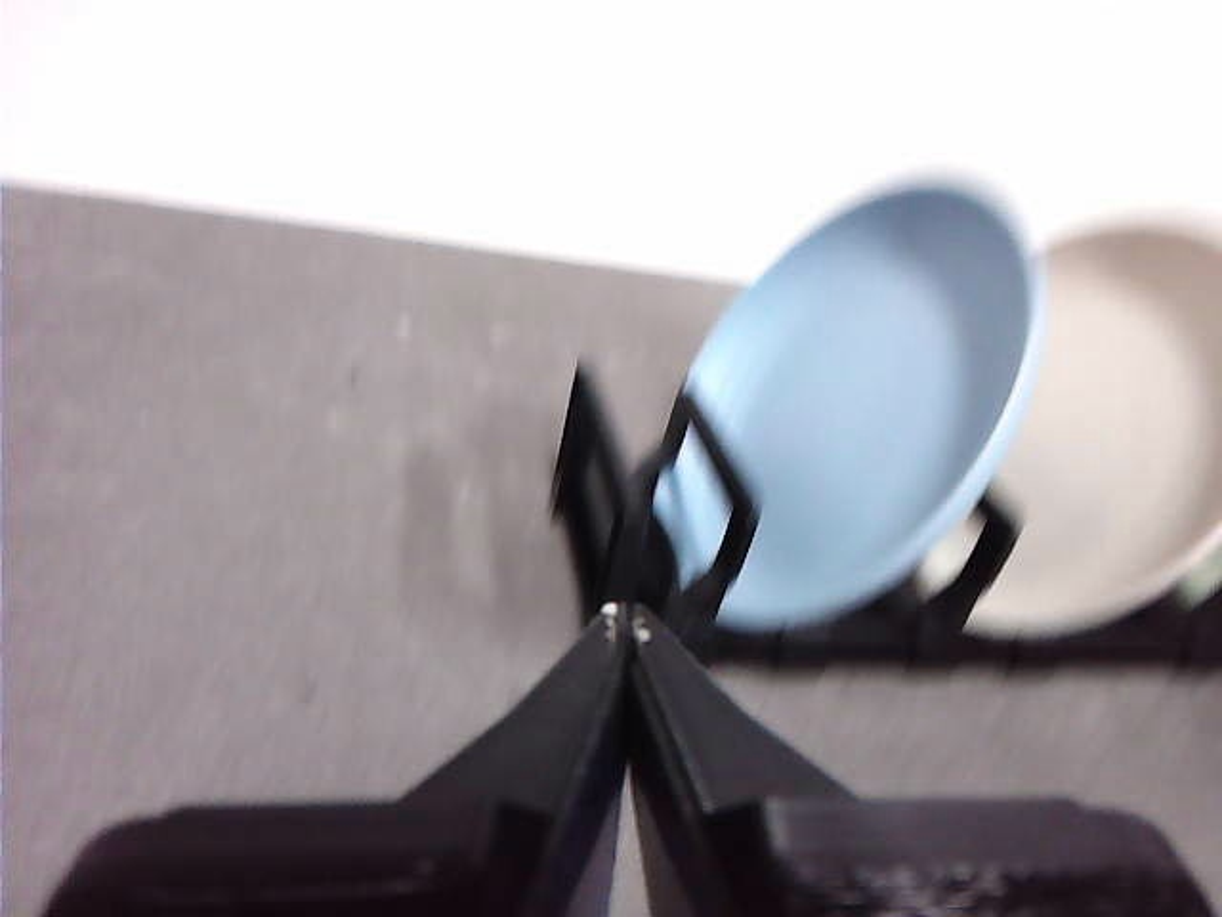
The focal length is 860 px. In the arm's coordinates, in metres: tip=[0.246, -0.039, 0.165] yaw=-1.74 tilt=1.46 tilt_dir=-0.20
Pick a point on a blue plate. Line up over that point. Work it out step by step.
Blue plate: at (869, 400)
Where the gripper would land: below the image
Offset right in the image ≈ 0.120 m
Offset up in the image ≈ 0.248 m
Image right, in the arm's axes = (cos(yaw), sin(yaw)) = (cos(-1.74), sin(-1.74)) = (-0.168, -0.986)
Image up, in the arm's axes = (-sin(yaw), cos(yaw)) = (0.986, -0.168)
Move = offset right × image right + offset up × image up = 0.120 × (-0.168, -0.986) + 0.248 × (0.986, -0.168) = (0.224, -0.160) m
New position = tip + move = (0.246, -0.039) + (0.224, -0.160) = (0.470, -0.199) m
Distance to move = √(0.224² + (-0.160)²) = 0.275 m
Lined up to begin with (within 0.02 m)? 0.275 ≥ 0.02, so no
